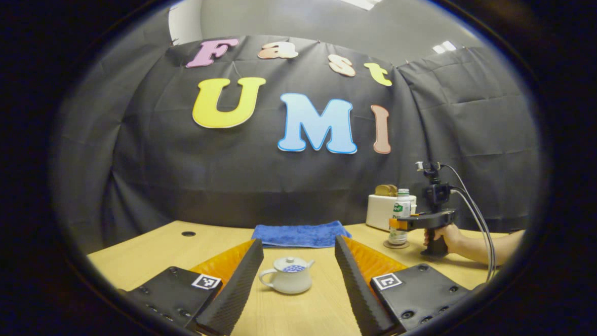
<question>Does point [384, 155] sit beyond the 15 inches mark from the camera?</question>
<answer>yes</answer>
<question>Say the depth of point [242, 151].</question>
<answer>roughly 63.1 centimetres</answer>
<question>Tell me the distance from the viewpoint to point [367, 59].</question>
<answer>roughly 89.6 centimetres</answer>
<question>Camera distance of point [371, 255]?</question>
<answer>roughly 9.7 centimetres</answer>
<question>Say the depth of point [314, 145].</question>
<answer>roughly 69.3 centimetres</answer>
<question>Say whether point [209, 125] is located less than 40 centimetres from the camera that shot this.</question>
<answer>no</answer>
